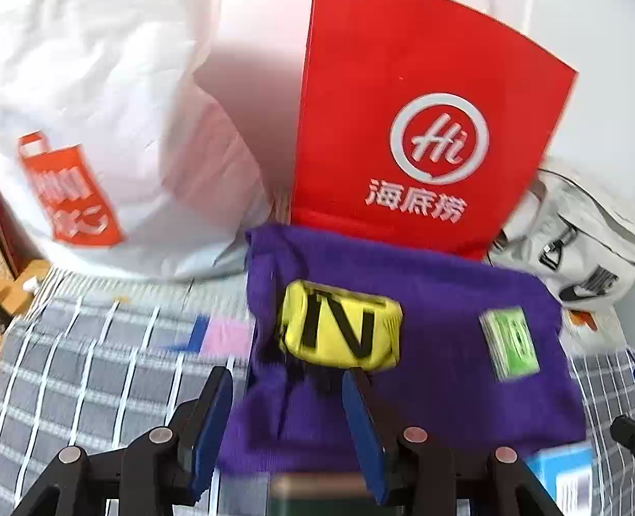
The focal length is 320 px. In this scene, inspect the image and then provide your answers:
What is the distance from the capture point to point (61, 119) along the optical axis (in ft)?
0.396

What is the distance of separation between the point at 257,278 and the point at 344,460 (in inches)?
6.24

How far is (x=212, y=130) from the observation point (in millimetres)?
196

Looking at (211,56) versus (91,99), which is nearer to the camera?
(91,99)

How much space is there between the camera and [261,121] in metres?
0.322

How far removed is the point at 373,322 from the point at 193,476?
0.714ft

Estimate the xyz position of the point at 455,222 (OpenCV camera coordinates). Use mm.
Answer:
(136, -38, 291)

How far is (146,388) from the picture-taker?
8.16 inches

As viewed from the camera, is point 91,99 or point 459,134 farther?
point 459,134

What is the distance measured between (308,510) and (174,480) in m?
0.113

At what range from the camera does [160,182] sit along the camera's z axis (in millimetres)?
166

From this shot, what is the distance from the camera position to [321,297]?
0.272m

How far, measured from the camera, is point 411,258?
310 millimetres

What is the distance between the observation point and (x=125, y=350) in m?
0.223

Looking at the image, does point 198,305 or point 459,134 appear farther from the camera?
point 198,305

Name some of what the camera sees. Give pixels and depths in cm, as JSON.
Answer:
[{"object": "yellow pouch", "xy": [341, 332], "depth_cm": 25.5}, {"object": "checked bedding", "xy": [98, 391], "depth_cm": 19.4}]

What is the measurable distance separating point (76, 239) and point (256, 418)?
19.2cm

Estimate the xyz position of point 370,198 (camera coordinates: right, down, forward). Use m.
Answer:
(0.048, -0.054, 0.281)
